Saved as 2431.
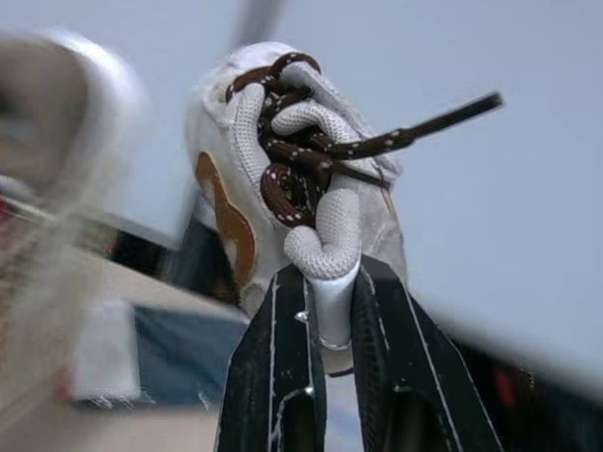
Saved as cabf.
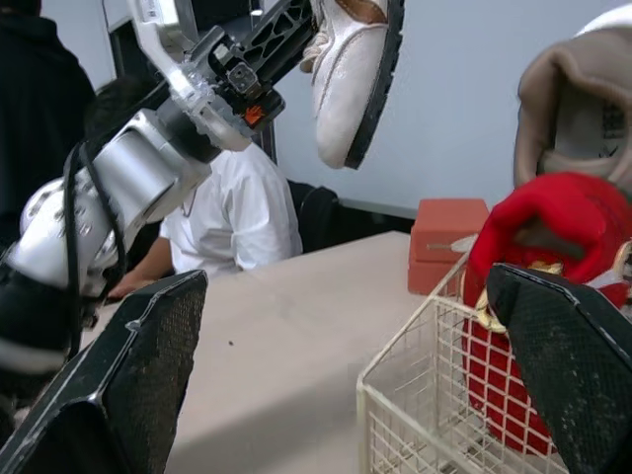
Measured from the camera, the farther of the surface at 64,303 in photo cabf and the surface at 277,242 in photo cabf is the surface at 277,242 in photo cabf.
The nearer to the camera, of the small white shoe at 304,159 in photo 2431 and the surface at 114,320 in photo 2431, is the small white shoe at 304,159 in photo 2431.
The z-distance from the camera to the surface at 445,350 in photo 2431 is 6.6 cm.
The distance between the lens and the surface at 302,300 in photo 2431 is 7.5 cm.
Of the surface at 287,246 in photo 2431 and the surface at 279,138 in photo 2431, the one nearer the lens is the surface at 287,246 in photo 2431.
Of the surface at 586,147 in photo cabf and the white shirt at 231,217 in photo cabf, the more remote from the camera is the white shirt at 231,217 in photo cabf.
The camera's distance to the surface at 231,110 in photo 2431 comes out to 12.1 cm.
